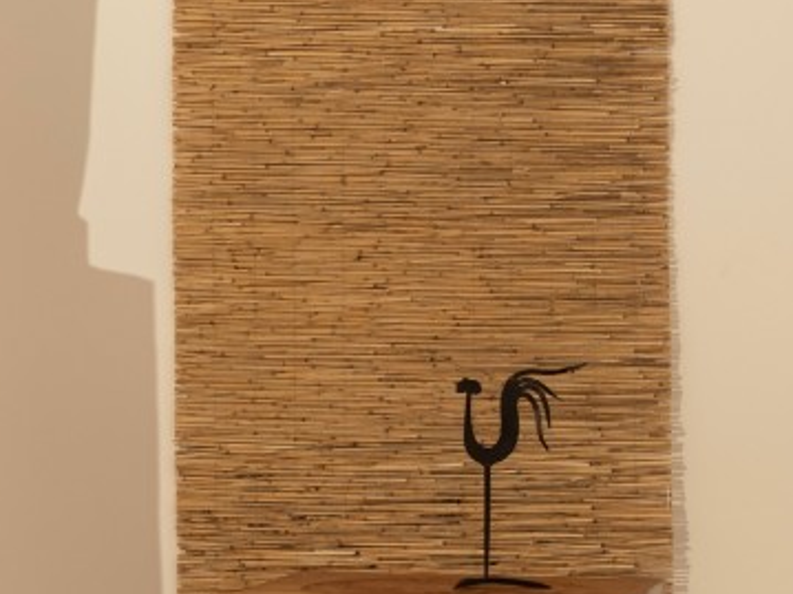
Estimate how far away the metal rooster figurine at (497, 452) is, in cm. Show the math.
Edges: (523, 368), (523, 590)
Physical span: about 36.3 cm
Span in pixels = 590 - 368 = 222 px
Focal length: about 2480 px
Distance = focal length * physical span / span in pixels = 2480 * 36.3 / 222 = 405.5 cm
